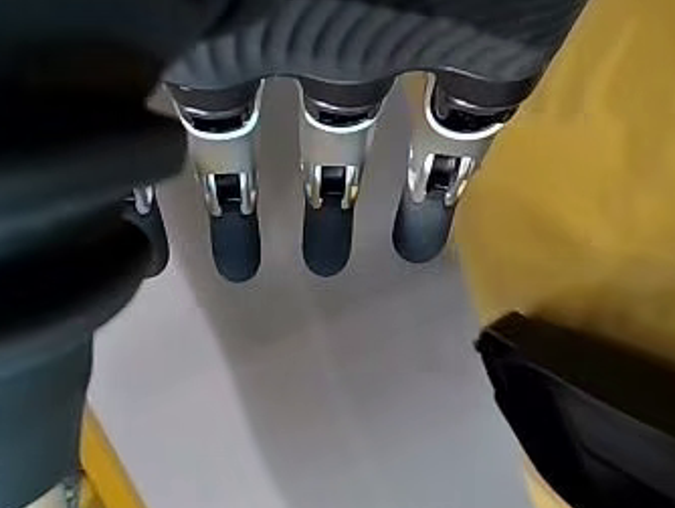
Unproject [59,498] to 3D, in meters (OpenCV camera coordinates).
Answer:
(-0.046, 0.040, 0.097)

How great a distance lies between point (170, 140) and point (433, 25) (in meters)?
0.045

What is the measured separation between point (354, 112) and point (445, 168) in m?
0.029

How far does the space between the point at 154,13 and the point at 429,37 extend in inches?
1.94

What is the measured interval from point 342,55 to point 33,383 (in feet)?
0.209

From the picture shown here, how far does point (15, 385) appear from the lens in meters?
0.068

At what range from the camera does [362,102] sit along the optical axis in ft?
0.535

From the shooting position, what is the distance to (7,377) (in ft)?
0.214

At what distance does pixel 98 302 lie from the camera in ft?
0.220

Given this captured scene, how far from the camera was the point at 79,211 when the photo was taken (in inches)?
2.44

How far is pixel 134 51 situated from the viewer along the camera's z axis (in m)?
0.063

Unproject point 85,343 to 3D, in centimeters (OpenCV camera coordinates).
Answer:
(-3.1, 1.1, 7.7)

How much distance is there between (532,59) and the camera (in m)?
0.115

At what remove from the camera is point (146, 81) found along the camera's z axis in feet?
0.223

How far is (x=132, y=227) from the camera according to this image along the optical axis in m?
0.072

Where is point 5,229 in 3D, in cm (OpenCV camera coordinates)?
(-2.9, -0.2, 5.6)
